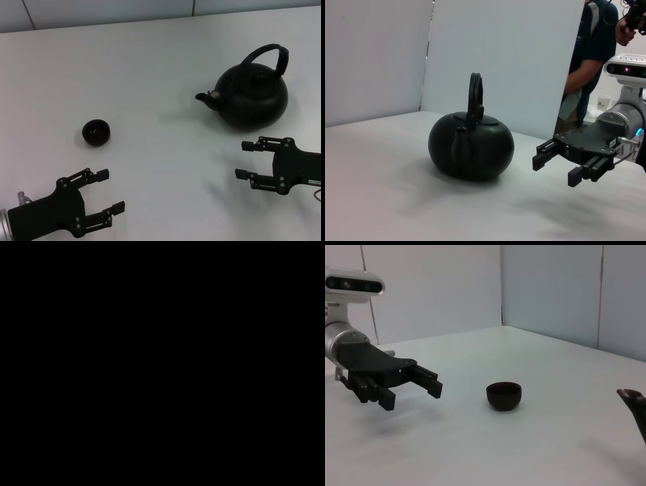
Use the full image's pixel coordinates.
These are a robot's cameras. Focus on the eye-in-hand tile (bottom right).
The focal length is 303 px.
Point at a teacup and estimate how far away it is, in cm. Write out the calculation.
Position in the image: (503, 395)
Opposite edges: (487, 396), (521, 396)
Size in pixels = 521 − 487 = 34 px
Actual size ≈ 4.8 cm
Depth = focal length × actual size / size in pixels = 303 × 4.8 / 34 = 42.8 cm
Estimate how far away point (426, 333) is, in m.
0.895
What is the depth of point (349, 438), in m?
0.380
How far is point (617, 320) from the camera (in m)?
0.660
